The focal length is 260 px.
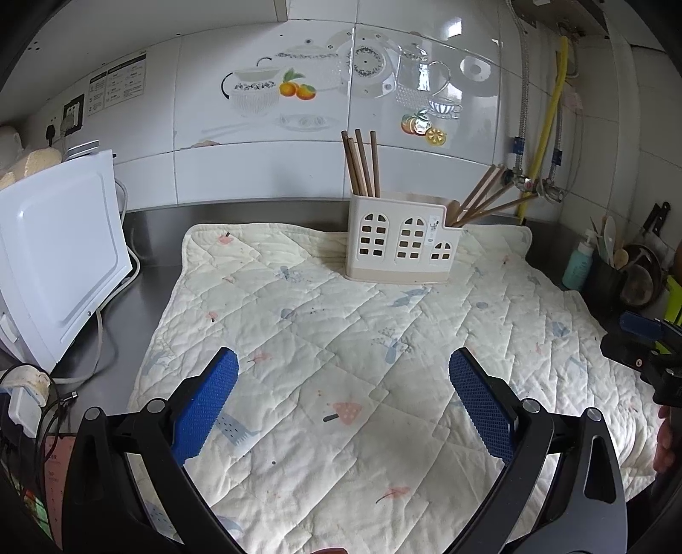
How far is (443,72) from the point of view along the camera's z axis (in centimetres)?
37.3

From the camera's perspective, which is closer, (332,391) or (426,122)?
(332,391)

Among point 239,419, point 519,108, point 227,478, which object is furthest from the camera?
point 519,108

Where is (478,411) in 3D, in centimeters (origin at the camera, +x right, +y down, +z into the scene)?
(5.0, 5.0, 7.8)

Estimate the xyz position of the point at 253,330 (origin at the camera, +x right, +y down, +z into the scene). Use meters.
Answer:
(-0.112, 0.069, 0.309)

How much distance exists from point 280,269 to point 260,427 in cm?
29.2

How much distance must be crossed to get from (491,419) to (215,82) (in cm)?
54.3

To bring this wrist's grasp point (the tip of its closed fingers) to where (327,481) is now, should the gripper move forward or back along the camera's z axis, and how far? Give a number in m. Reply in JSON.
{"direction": "forward", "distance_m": 0.029}

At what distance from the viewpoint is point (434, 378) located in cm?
26.2

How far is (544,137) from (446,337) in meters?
0.53

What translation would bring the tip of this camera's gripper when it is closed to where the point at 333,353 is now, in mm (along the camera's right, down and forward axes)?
(-12, 53, 159)

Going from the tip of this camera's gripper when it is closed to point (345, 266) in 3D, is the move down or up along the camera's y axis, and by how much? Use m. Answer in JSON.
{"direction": "up", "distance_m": 0.051}

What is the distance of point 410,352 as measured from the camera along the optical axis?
29.7cm

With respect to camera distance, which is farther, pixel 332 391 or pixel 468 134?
pixel 468 134

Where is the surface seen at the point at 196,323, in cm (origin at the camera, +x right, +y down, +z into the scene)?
(-19.6, 6.4, 30.7)

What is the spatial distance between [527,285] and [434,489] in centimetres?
46.9

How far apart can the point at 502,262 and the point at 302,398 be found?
21.61 inches

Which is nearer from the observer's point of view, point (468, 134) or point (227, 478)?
point (227, 478)

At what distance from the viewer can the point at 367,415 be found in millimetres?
221

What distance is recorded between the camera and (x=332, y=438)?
0.20m

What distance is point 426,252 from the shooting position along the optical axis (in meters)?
0.42

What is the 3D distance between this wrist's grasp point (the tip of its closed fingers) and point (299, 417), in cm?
13.1

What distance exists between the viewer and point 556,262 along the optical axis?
0.58m

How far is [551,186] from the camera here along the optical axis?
0.47m

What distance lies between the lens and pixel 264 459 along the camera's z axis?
170 mm

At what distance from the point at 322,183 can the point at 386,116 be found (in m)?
0.17

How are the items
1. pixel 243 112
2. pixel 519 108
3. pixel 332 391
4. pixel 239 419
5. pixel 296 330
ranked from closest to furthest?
1. pixel 239 419
2. pixel 332 391
3. pixel 296 330
4. pixel 243 112
5. pixel 519 108
